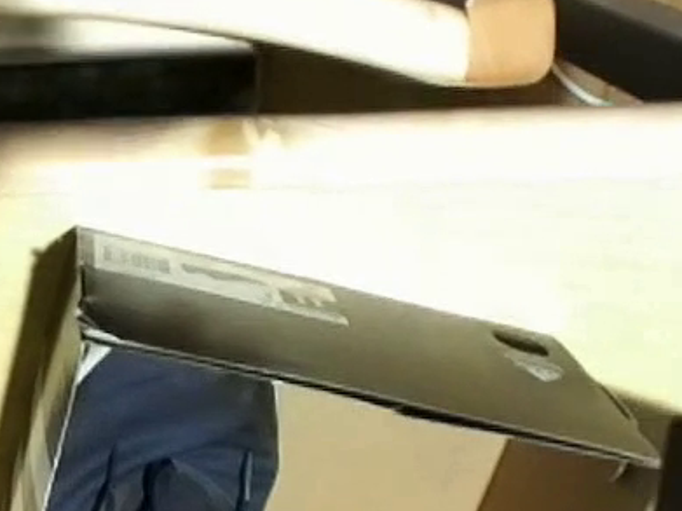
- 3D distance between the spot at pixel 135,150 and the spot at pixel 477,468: 9.1 inches
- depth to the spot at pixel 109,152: 21.4 inches
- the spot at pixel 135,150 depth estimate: 21.5 inches
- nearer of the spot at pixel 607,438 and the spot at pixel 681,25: The spot at pixel 607,438
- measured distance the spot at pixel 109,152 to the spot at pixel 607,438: 9.0 inches
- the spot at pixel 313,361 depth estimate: 19.2 inches
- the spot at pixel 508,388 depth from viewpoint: 20.6 inches
